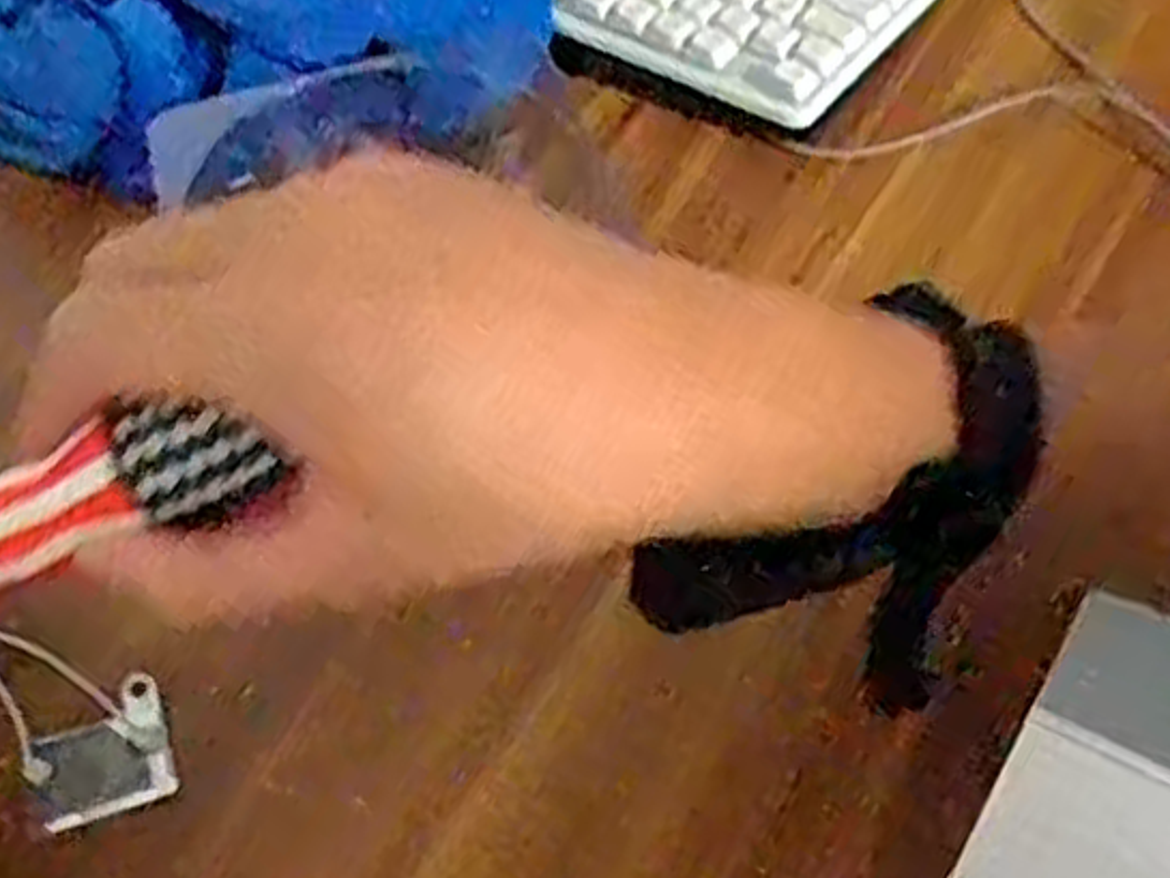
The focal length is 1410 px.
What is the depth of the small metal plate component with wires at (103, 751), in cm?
43.2
